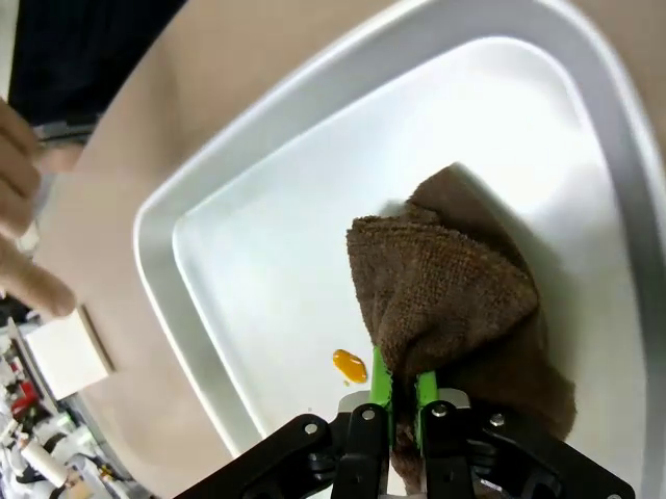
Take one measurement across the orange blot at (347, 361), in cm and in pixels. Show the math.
Physical size ≈ 2.4 cm
Opposite edges: (337, 349), (364, 383)
Size in the image = √((364 - 337)² + (383 - 349)²) = 43 px
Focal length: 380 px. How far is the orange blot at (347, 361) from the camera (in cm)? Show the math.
Depth = focal length · physical size / size in the image = 380 · 2.4 / 43 = 21.2 cm
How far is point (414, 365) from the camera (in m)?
0.117
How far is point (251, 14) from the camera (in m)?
0.164
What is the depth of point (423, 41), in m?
0.123
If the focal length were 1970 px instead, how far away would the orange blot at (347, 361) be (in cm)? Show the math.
Depth = focal length · physical size / size in the image = 1970 · 2.4 / 43 = 110.0 cm
